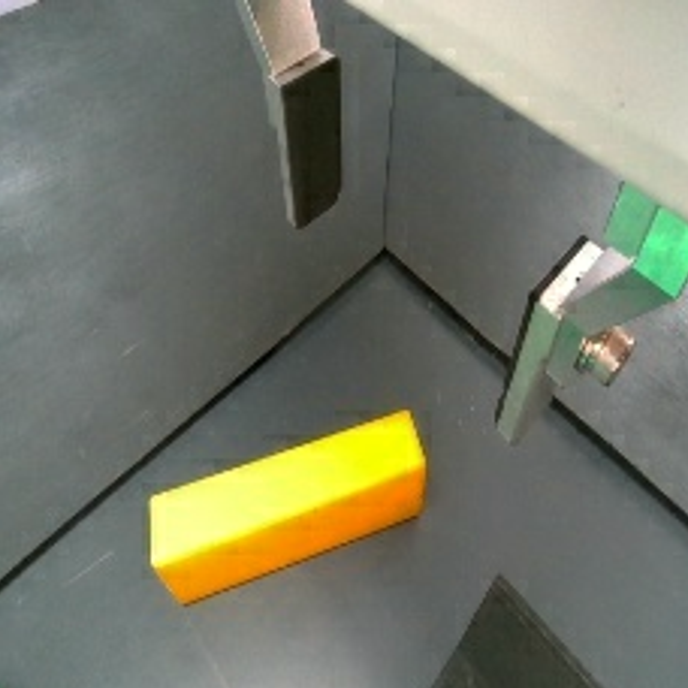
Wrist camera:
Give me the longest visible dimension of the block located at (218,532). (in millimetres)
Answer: 148
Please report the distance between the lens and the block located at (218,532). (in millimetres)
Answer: 248
